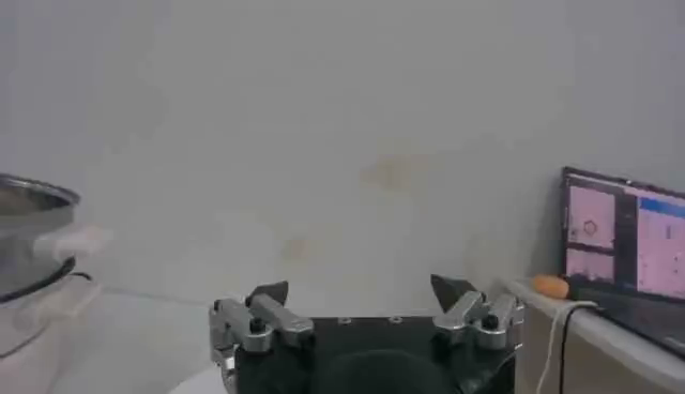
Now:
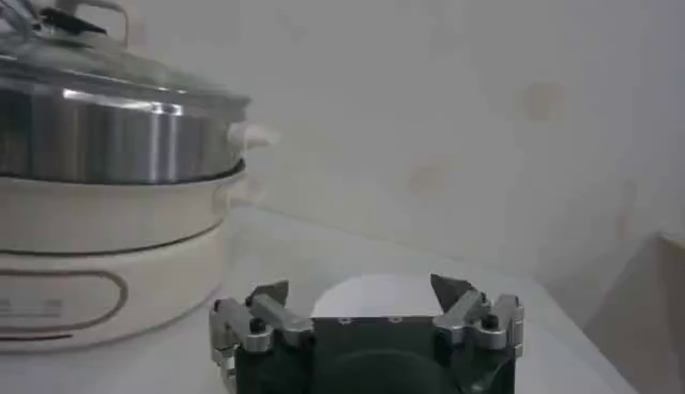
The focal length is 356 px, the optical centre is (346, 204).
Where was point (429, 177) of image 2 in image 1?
[300, 245]
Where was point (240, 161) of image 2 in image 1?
[65, 263]
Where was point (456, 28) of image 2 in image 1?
[310, 112]
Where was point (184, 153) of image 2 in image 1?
out of view
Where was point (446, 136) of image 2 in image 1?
[312, 207]
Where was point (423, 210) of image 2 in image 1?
[297, 277]
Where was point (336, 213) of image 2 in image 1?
[211, 288]
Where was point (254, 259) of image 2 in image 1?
[103, 357]
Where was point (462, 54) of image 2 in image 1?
[319, 134]
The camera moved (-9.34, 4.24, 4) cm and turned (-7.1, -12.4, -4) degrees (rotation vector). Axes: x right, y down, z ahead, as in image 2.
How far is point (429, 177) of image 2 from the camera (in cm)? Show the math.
Match in image 1: (300, 245)
Lens distortion: small
Corrected for the turn = (300, 245) rotated by (7.1, 12.4, 4) degrees = (376, 200)
Shift in x = 376 - 429 = -53 px
Pixels from centre = 376 - 346 = 30 px
Depth = (focal length * move right - pixels from centre * move ahead) / shift = (356 * (-9.34) - 30 * 4) / (-53) = (-3325.04 - 120) / (-53) = -3445.04 / (-53) = 65.0 cm
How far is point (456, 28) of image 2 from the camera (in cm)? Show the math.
Match in image 1: (310, 112)
Lens distortion: small
Corrected for the turn = (310, 112) rotated by (7.1, 12.4, 4) degrees = (396, 63)
Shift in x = 396 - 456 = -60 px
Pixels from centre = 396 - 346 = 50 px
Depth = (focal length * move right - pixels from centre * move ahead) / shift = (356 * (-9.34) - 50 * 4) / (-60) = (-3325.04 - 200) / (-60) = -3525.04 / (-60) = 58.8 cm
